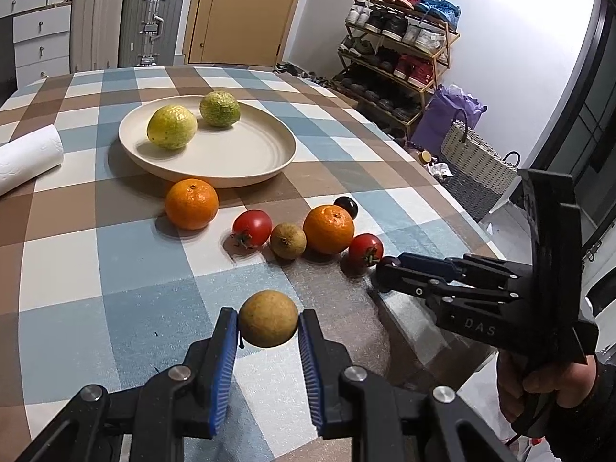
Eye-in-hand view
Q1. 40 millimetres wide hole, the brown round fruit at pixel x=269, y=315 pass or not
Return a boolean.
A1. true

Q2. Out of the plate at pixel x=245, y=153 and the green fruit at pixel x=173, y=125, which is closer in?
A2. the green fruit

